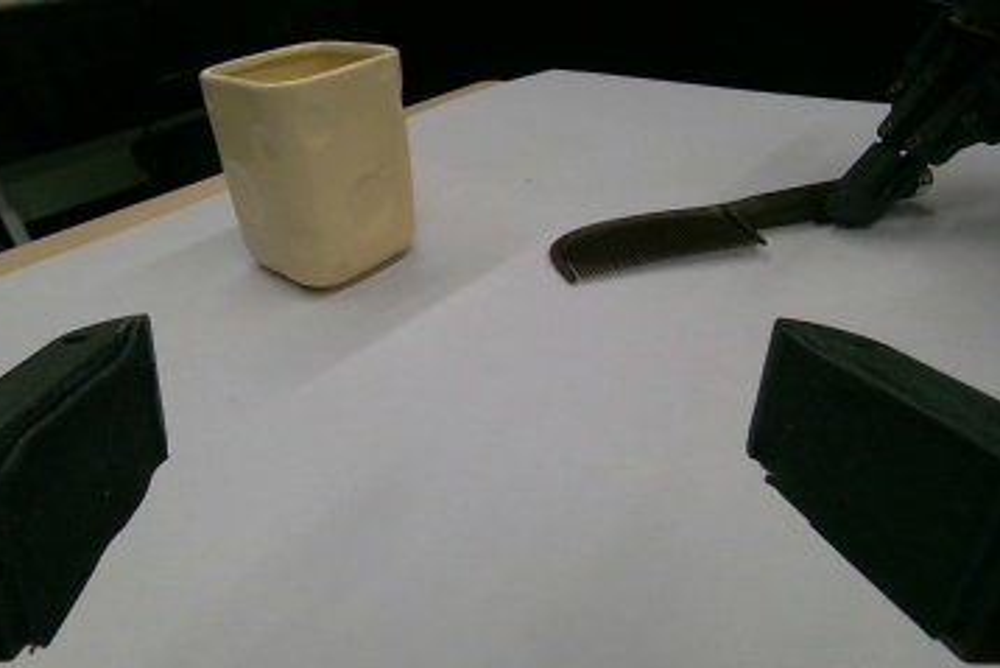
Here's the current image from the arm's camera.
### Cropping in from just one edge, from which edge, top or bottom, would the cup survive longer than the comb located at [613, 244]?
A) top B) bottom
B)

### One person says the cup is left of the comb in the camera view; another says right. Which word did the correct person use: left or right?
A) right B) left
B)

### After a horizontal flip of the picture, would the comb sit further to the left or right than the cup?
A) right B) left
B)

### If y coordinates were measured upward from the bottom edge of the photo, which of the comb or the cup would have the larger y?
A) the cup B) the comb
A)

